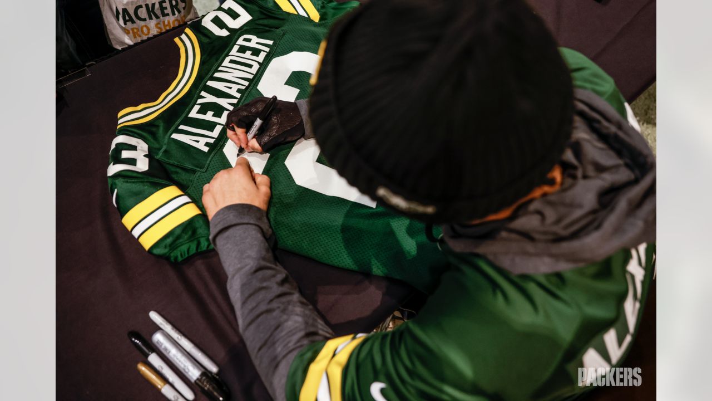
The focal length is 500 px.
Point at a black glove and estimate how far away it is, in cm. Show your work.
Pixel: (274, 123)
Edge pixels: (227, 115), (303, 127)
Span in pixels = √((303 − 227)² + (127 − 115)²) = 77 px
Real span ≈ 13.3 cm
Distance from the camera = focal length × real span ÷ span in pixels = 500 × 13.3 ÷ 77 = 86.4 cm
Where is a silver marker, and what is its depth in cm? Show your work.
Pixel: (183, 342)
Edge pixels: (149, 312), (217, 372)
Span in pixels = √((217 − 149)² + (372 − 312)²) = 91 px
Real span ≈ 13.9 cm
Distance from the camera = focal length × real span ÷ span in pixels = 500 × 13.9 ÷ 91 = 76.4 cm
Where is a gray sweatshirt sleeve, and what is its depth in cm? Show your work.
Pixel: (262, 296)
Edge pixels: (231, 205), (284, 398)
Span in pixels = √((284 − 231)² + (398 − 205)²) = 200 px
Real span ≈ 27.8 cm
Distance from the camera = focal length × real span ÷ span in pixels = 500 × 27.8 ÷ 200 = 69.5 cm
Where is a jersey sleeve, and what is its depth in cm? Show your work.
Pixel: (154, 201)
Edge pixels: (112, 141), (189, 254)
Span in pixels = √((189 − 112)² + (254 − 141)²) = 137 px
Real span ≈ 22.3 cm
Distance from the camera = focal length × real span ÷ span in pixels = 500 × 22.3 ÷ 137 = 81.4 cm
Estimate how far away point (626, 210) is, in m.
0.516
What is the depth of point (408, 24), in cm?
43.4
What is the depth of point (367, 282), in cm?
81.1
